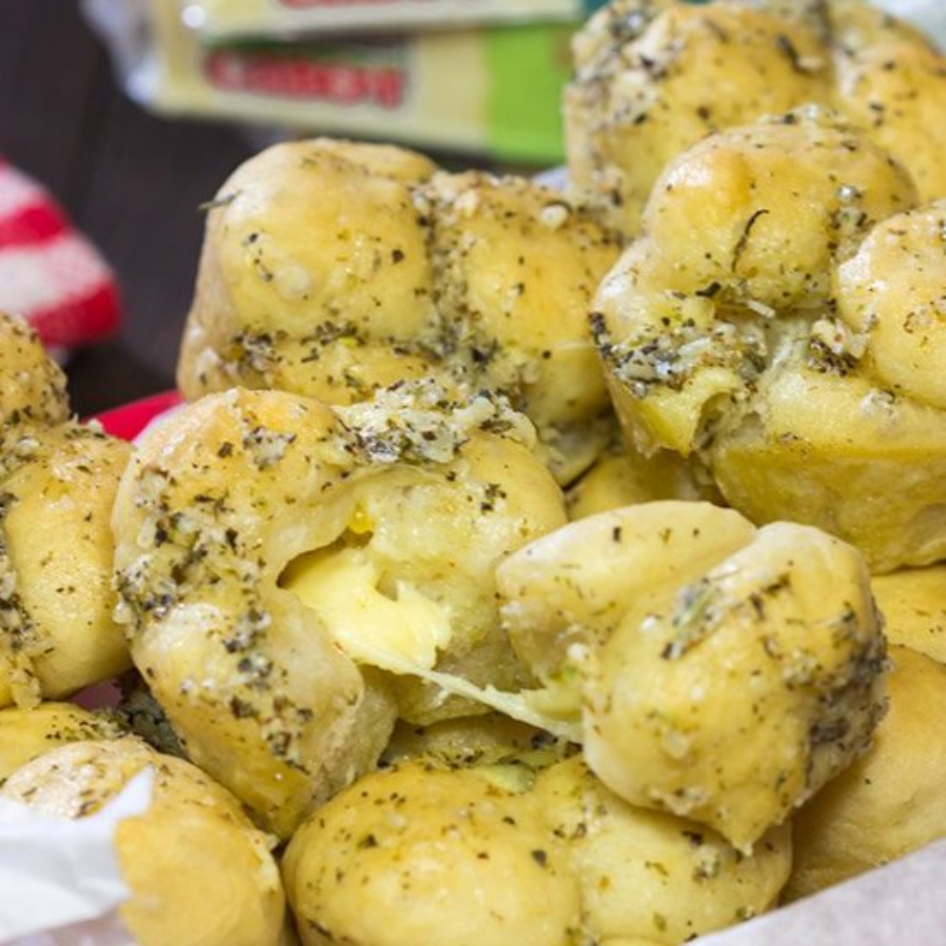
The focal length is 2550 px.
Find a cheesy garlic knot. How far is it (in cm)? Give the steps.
Location: (320, 577)
Edges: (165, 711), (520, 415)
Size in pixels = √((520 − 165)² + (711 − 415)²) = 462 px
Physical size ≈ 6.2 cm
Distance from the camera = focal length × physical size ÷ size in pixels = 2550 × 6.2 ÷ 462 = 34.2 cm
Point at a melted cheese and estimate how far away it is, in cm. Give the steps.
Location: (401, 632)
Edges: (291, 566), (580, 738)
Size in pixels = √((580 − 291)² + (738 − 566)²) = 336 px
Physical size ≈ 4.6 cm
Distance from the camera = focal length × physical size ÷ size in pixels = 2550 × 4.6 ÷ 336 = 34.9 cm
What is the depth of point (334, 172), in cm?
39.6
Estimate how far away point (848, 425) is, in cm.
36.0
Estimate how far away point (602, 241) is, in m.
0.411
